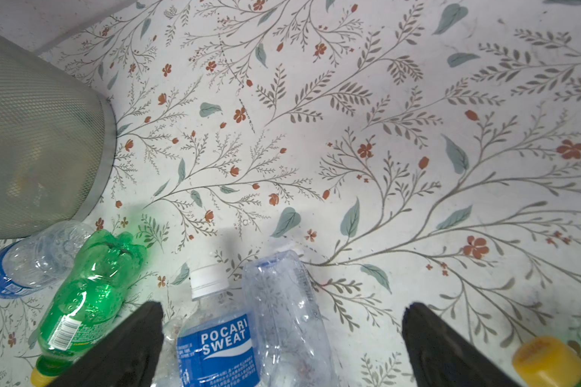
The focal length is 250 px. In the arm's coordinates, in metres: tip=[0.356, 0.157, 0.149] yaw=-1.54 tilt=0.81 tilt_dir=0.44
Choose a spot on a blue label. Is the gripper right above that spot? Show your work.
Blue label: at (218, 368)
Going straight down, the gripper lands at: (347, 278)
Offset right in the picture ≈ -0.084 m
Offset up in the picture ≈ -0.053 m
Picture right, in the arm's axes = (cos(yaw), sin(yaw)) = (cos(-1.54), sin(-1.54)) = (0.031, -1.000)
Picture up, in the arm's axes = (-sin(yaw), cos(yaw)) = (1.000, 0.031)
Move = offset right · picture right + offset up · picture up = -0.084 · (0.031, -1.000) + (-0.053) · (1.000, 0.031) = (-0.056, 0.082) m
Target = tip + move = (0.356, 0.157) + (-0.056, 0.082) = (0.300, 0.239) m
Length of the move = √((-0.056)² + 0.082²) = 0.099 m
Lined up (within 0.02 m)? 0.099 ≥ 0.02, so no
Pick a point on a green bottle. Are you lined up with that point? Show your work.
Green bottle: at (87, 300)
Going straight down, the gripper lands at: (347, 278)
Offset right in the picture ≈ -0.254 m
Offset up in the picture ≈ -0.026 m
Picture right, in the arm's axes = (cos(yaw), sin(yaw)) = (cos(-1.54), sin(-1.54)) = (0.031, -1.000)
Picture up, in the arm's axes = (-sin(yaw), cos(yaw)) = (1.000, 0.031)
Move = offset right · picture right + offset up · picture up = -0.254 · (0.031, -1.000) + (-0.026) · (1.000, 0.031) = (-0.034, 0.253) m
Target = tip + move = (0.356, 0.157) + (-0.034, 0.253) = (0.322, 0.410) m
Length of the move = √((-0.034)² + 0.253²) = 0.255 m
Lined up (within 0.02 m)? 0.255 ≥ 0.02, so no
